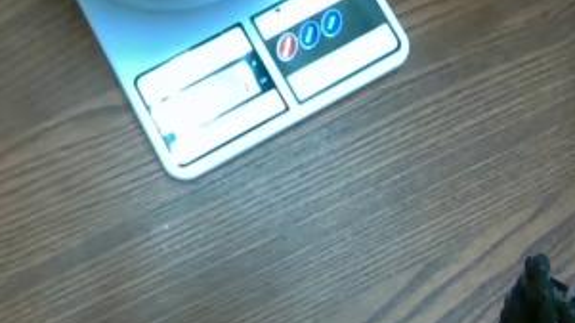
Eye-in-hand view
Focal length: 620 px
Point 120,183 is 0.0 cm above the work surface.
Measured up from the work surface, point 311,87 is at 1.6 cm.
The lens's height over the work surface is 34.7 cm.
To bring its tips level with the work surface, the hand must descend 24.6 cm.
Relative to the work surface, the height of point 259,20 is 2.3 cm.
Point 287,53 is 1.9 cm above the work surface.
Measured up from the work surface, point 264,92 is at 1.7 cm.
